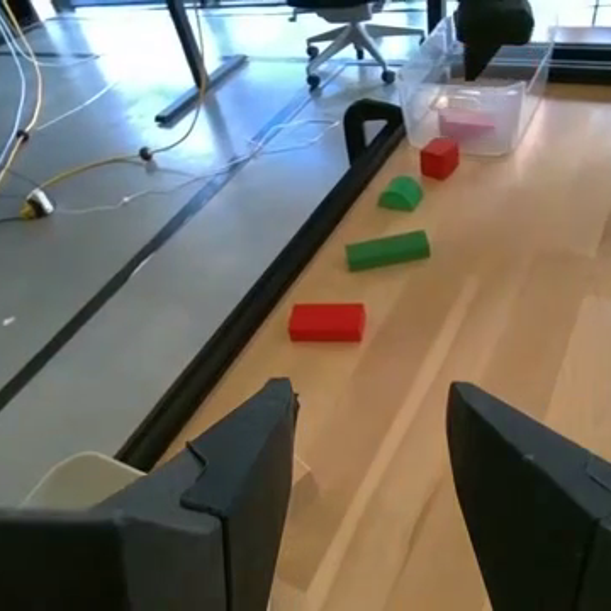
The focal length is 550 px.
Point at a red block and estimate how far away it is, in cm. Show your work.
Location: (323, 321)
Edge pixels: (289, 322), (364, 322)
Apparent span = 364 - 289 = 75 px
Actual span: about 6.3 cm
Depth = focal length * actual span / apparent span = 550 * 6.3 / 75 = 46.2 cm
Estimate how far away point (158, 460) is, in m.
0.409
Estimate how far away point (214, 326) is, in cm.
170.7
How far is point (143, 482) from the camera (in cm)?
6.5
